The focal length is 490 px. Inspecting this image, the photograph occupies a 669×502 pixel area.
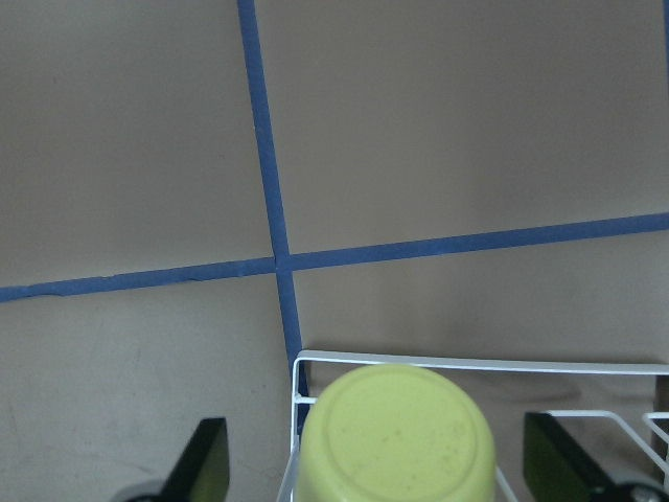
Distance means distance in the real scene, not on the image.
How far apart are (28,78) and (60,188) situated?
0.228 ft

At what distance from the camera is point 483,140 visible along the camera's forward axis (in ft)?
0.922

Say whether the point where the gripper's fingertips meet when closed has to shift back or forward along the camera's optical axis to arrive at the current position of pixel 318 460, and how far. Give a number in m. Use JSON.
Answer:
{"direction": "back", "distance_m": 0.023}

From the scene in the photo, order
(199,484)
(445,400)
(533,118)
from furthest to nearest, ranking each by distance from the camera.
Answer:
(533,118)
(445,400)
(199,484)

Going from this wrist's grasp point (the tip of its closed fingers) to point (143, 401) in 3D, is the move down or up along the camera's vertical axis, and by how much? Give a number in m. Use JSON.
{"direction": "down", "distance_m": 0.039}

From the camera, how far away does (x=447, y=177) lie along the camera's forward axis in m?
0.284

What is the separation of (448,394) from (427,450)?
0.066 ft

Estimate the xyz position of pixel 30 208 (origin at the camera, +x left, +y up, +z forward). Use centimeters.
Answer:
(19.3, 2.7, 30.6)

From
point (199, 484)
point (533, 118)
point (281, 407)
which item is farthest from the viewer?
point (281, 407)

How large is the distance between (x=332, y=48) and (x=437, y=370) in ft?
0.658

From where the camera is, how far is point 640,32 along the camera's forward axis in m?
0.269

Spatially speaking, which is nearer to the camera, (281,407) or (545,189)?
(545,189)

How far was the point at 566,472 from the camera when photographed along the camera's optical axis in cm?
11.7

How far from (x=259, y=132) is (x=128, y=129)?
0.267ft

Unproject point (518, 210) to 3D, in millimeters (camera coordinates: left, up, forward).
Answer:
(-106, 24, 283)

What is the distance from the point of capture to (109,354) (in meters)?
0.311

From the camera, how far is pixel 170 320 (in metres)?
0.305

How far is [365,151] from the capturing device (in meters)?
0.287

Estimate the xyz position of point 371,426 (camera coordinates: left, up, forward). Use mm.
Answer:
(-10, -52, 144)

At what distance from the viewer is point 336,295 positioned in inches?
11.65

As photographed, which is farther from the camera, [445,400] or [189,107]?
[189,107]

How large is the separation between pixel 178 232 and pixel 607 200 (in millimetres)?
255

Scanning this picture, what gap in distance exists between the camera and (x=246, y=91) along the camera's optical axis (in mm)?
289

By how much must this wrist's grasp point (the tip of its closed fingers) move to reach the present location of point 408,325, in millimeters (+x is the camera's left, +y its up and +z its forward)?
(-31, 12, 134)

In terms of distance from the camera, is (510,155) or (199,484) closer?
(199,484)

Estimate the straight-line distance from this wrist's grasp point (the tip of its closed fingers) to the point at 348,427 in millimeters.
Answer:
19
